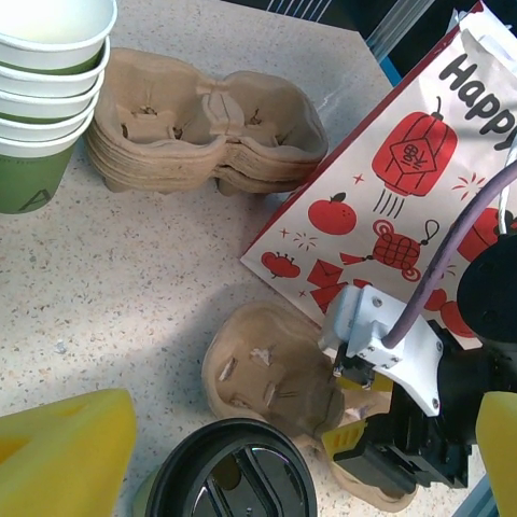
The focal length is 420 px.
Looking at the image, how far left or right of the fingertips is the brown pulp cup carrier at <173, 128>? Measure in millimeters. For the fingers to line up with the brown pulp cup carrier at <173, 128>, the hand should shift 119 millimeters left.
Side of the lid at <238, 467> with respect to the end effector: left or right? The lateral correction needed for the lid at <238, 467> is to the left.
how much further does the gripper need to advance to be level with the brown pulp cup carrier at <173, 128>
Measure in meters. In the gripper's forward direction, the gap from the tips to the brown pulp cup carrier at <173, 128> measures 0.316 meters.
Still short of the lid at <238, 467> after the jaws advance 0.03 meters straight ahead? Yes.
